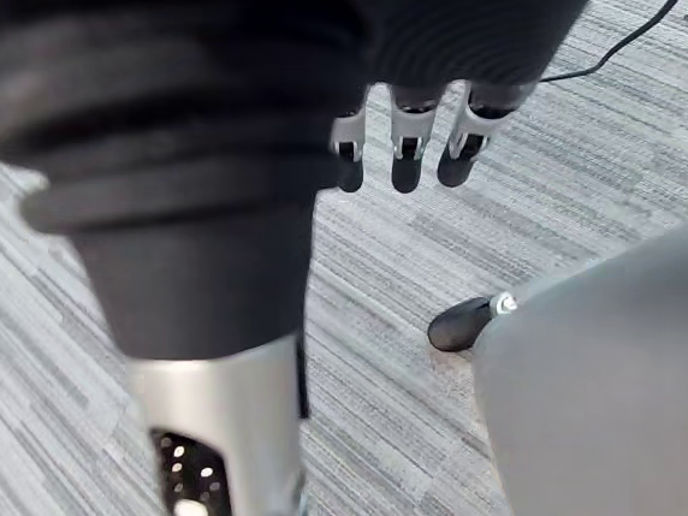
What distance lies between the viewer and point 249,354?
4.8 centimetres

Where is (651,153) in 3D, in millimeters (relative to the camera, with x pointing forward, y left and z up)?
(525, -448, 153)

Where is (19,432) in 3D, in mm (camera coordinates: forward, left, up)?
(766, 712, -383)

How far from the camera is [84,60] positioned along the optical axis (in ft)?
0.122

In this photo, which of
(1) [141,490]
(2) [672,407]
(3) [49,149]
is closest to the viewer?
(3) [49,149]

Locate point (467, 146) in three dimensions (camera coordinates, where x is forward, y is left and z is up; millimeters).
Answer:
(168, -57, 51)

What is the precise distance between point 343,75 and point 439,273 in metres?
0.548

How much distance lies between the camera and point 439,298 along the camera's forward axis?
0.567 meters

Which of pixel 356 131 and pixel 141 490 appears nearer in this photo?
pixel 356 131

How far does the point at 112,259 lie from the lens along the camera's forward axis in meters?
0.044

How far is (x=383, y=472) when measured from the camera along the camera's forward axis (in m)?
0.549

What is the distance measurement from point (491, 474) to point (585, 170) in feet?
1.548

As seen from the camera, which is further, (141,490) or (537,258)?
(141,490)

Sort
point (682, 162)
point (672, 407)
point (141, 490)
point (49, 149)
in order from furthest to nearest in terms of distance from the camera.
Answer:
point (141, 490), point (682, 162), point (672, 407), point (49, 149)

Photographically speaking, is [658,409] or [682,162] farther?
[682,162]

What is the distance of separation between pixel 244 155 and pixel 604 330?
0.627ft

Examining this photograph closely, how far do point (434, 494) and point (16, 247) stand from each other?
1048mm

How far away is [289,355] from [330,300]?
0.568 meters

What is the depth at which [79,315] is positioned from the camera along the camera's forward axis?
2.488 feet

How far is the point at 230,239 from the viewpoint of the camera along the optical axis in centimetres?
4.4

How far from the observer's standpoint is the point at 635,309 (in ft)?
0.532

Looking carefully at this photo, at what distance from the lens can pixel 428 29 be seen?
0.192 feet

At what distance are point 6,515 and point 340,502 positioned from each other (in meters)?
0.778
